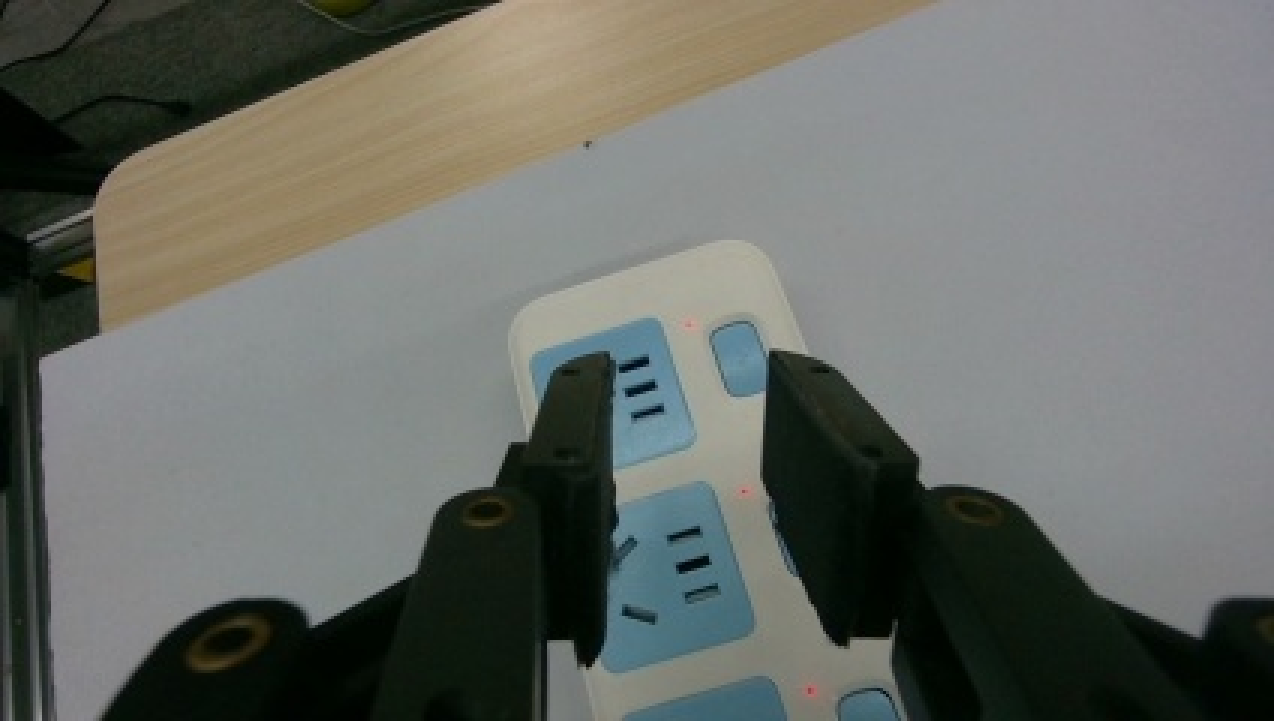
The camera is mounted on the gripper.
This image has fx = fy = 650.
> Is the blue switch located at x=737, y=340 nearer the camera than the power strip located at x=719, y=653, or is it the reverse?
The power strip
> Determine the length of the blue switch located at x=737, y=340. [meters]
0.02 meters
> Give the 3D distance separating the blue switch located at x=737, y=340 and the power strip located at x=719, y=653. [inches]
3 inches
